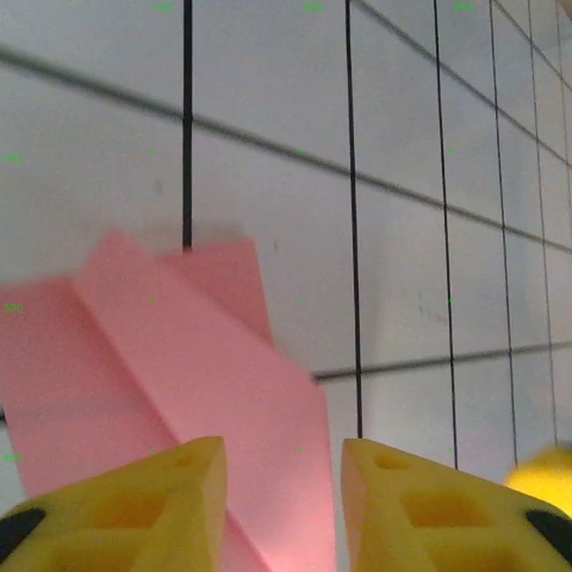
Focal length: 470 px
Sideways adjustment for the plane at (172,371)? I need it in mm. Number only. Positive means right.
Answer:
-36
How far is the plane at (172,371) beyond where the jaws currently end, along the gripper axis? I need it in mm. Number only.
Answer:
60
